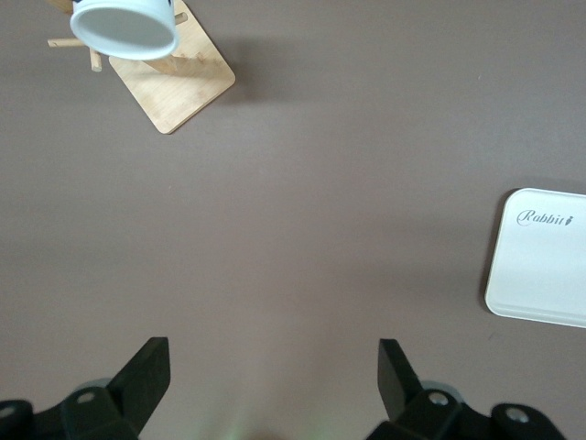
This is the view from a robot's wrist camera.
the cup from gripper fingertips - 0.330 metres
